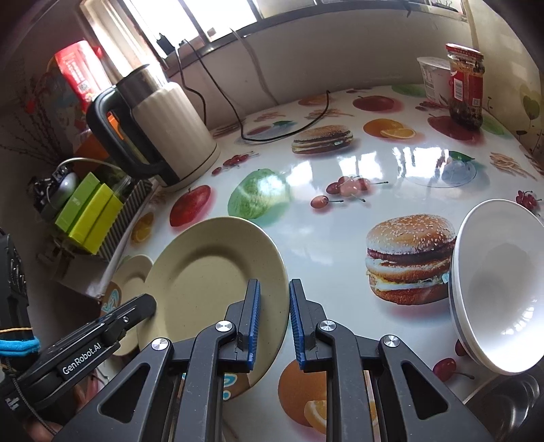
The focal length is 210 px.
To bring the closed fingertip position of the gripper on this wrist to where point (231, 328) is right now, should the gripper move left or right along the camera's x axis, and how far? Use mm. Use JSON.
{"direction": "left", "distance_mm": 17}

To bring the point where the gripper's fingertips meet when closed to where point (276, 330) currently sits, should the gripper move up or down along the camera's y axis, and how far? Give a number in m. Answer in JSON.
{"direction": "down", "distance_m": 0.019}

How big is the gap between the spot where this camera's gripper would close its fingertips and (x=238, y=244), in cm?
4.5

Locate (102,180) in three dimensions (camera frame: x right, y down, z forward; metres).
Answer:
(-0.460, -0.139, 0.419)

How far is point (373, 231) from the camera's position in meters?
0.17

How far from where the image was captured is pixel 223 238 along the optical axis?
16.4 cm

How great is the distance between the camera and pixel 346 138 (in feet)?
0.87

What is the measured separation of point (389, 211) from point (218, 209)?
0.21 metres

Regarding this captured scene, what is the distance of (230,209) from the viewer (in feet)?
0.87

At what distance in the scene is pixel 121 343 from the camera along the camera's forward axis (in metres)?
0.19

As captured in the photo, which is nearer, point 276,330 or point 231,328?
point 231,328

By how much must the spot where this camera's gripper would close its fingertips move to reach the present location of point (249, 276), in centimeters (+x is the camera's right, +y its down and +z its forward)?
(-1.6, -0.5, 1.1)

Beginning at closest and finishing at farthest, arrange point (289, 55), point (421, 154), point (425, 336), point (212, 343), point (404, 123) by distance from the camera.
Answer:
point (212, 343)
point (425, 336)
point (421, 154)
point (404, 123)
point (289, 55)

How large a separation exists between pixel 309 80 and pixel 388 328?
503 millimetres

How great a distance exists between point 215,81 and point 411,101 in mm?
450

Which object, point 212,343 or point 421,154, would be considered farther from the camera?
point 421,154

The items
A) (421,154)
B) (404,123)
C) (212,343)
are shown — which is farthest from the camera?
(404,123)

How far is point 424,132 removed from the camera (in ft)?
0.71

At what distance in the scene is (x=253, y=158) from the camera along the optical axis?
0.32m

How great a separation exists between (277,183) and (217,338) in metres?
0.21

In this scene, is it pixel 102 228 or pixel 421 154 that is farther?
pixel 102 228

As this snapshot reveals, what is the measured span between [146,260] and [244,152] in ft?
0.78

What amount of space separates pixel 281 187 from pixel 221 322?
198mm

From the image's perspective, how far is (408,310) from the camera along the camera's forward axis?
0.403ft

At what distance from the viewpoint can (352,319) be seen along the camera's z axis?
138mm

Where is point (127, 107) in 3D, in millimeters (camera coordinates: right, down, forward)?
(-228, -194, 228)

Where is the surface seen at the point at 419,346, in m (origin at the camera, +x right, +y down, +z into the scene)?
(0.104, 0.082, 0.103)
